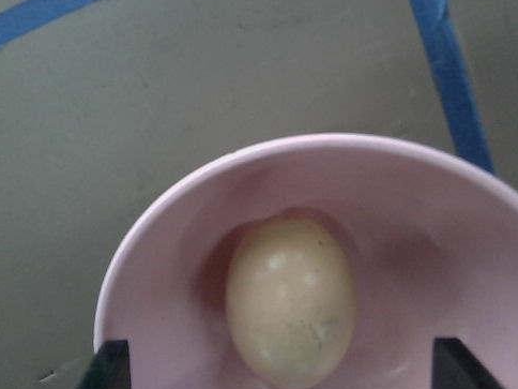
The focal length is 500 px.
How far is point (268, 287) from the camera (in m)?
0.156
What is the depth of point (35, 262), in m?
0.205
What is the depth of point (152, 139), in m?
0.182
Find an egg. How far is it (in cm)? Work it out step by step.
Pixel: (290, 302)
Endpoints: (226, 302), (354, 302)
Size in pixels = 354 - 226 = 128 px
Real size ~ 4.2 cm
Distance = focal length * real size / size in pixels = 500 * 4.2 / 128 = 16.4 cm
